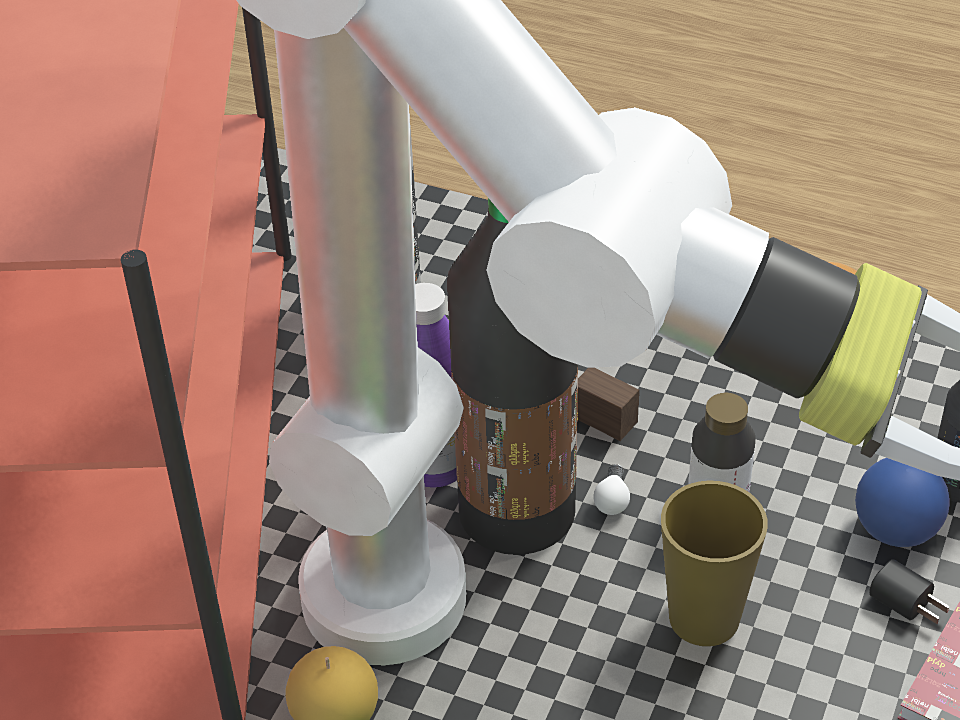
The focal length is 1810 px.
Q1. Between the spot at pixel (139, 331) and the ball at (901, 503), which is nearer the lens?
A1. the spot at pixel (139, 331)

Q2. Between the spot at pixel (132, 98) and the bottle at (508, 415), which is nearer the lens?
A2. the spot at pixel (132, 98)

Q3. Between the spot at pixel (169, 317) and the spot at pixel (140, 663), which is nearer the lens?
A3. the spot at pixel (169, 317)

Q4. Work out how far the plug at (905, 591) is from the camera's viewpoint. Report lengths in feet. Round it. Don't use digits.
A4. four feet

Q5. what is distance of the spot at pixel (191, 622) to the camera
Report lengths in feet. Round it. Don't use digits.
A5. four feet

Q6. how far away is the spot at pixel (703, 563) from the camera in this shot
Report lengths in feet. Round it. Don't use digits.
A6. four feet

Q7. What's the distance from my viewpoint to the spot at pixel (89, 664)? Report lengths in feet. Round it. Don't use digits.
A7. four feet

